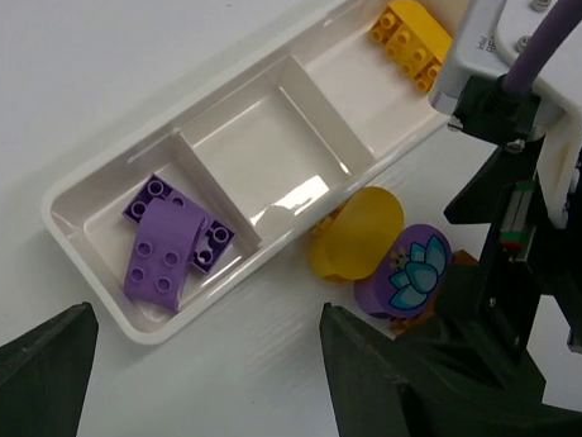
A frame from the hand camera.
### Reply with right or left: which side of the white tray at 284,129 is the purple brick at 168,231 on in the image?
Left.

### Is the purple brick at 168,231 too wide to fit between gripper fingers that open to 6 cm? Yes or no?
No.

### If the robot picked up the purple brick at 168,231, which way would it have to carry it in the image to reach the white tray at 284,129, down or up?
Up.

